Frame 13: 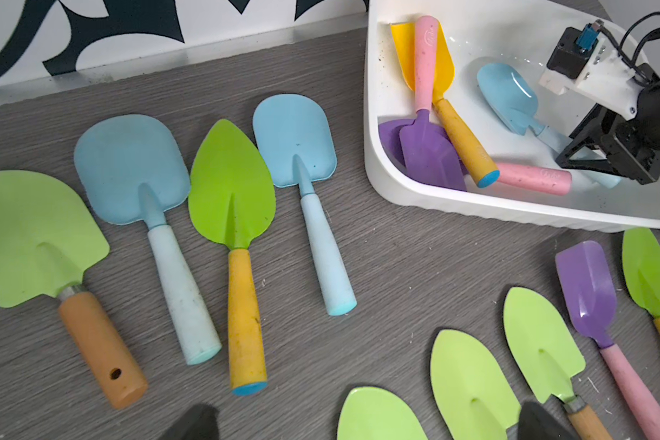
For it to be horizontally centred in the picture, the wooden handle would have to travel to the right.
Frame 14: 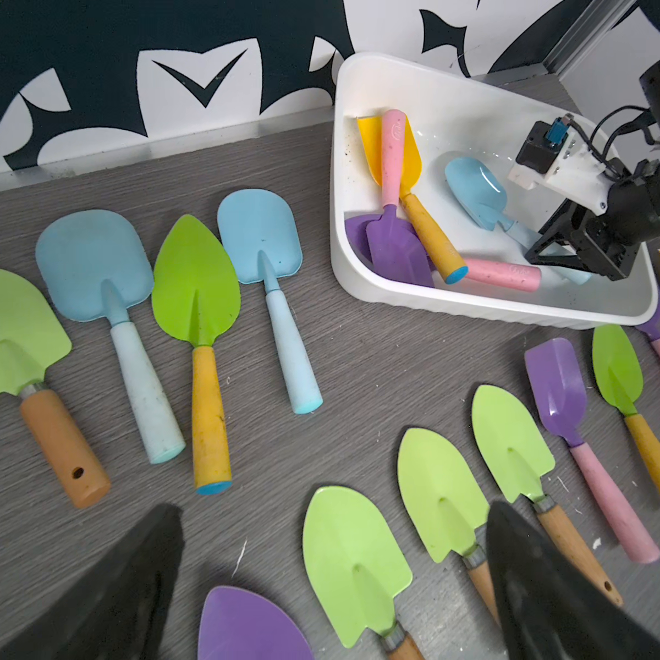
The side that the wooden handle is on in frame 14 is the left.
